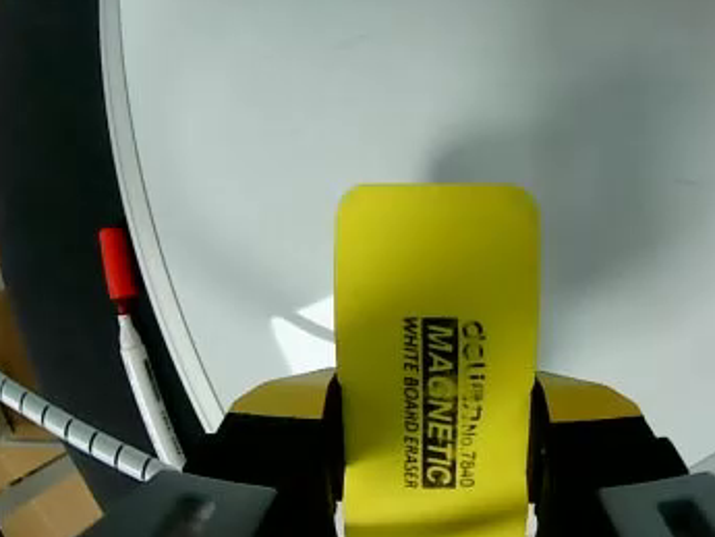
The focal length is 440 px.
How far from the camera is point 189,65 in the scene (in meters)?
0.192

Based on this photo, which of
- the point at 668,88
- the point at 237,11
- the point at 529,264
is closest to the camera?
the point at 529,264

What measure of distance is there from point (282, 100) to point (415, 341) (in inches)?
5.20

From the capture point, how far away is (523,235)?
0.308 ft

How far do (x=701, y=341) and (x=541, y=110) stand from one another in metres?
0.132

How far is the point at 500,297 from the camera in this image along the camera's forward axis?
9.4 cm

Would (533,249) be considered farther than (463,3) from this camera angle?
No

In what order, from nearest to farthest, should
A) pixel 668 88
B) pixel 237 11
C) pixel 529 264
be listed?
1. pixel 529 264
2. pixel 668 88
3. pixel 237 11

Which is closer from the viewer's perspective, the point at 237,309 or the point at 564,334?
the point at 564,334

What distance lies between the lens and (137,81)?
200 mm

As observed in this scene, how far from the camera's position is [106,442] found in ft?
0.798

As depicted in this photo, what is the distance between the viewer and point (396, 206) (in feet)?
0.318

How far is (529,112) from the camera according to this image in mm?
159

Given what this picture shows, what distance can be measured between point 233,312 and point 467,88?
5.70 inches

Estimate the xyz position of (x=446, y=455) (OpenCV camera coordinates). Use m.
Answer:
(0.019, 0.045, 0.097)

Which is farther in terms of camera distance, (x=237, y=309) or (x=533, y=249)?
(x=237, y=309)

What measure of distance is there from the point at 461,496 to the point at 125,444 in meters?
0.235

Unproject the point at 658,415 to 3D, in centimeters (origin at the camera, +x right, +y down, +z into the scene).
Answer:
(13.5, 7.8, 16.4)

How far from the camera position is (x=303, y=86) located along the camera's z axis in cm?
17.9

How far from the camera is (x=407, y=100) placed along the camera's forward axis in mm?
170

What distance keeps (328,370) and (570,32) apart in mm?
164

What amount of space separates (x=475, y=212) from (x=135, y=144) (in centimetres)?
18.8

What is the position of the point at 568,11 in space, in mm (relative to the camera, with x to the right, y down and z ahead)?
(89, -110, 149)
